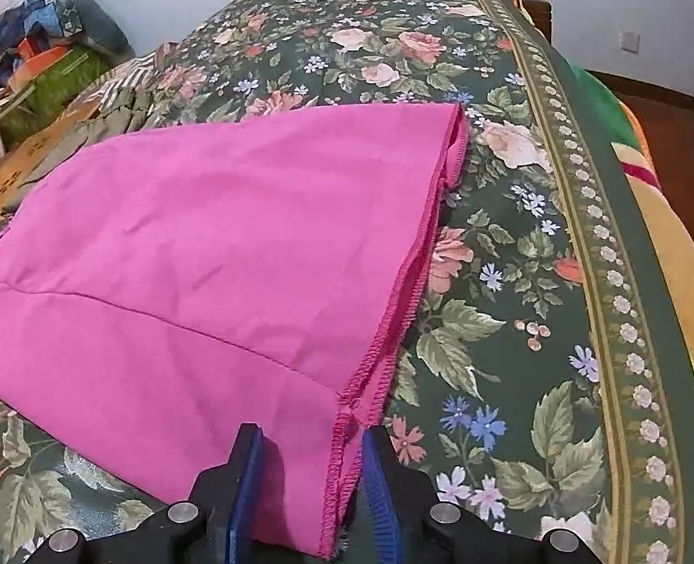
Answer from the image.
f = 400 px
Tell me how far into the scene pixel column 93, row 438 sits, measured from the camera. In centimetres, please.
10.0 cm.

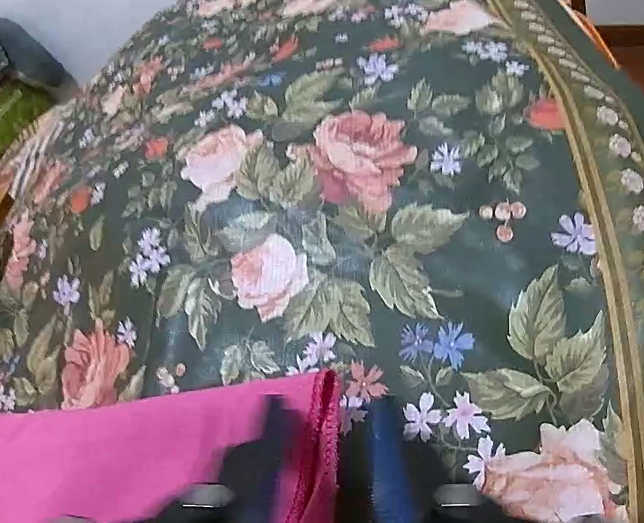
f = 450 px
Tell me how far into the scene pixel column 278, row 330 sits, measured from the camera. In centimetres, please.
17.3 cm.

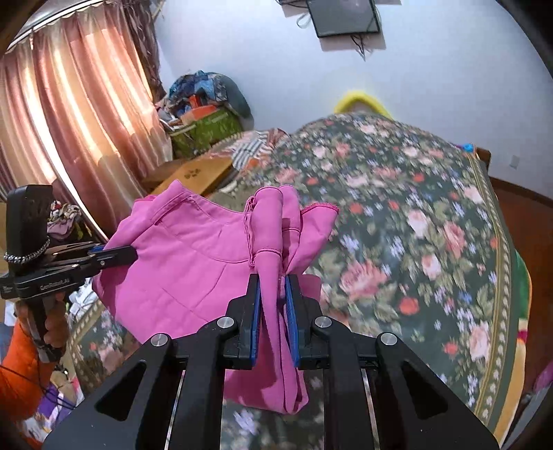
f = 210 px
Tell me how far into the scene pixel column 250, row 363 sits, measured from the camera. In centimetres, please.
6.4 cm.

